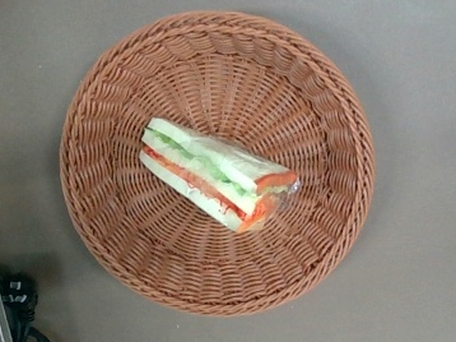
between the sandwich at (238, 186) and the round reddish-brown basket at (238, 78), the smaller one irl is the sandwich.
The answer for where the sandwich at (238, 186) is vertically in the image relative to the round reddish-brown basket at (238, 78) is down.
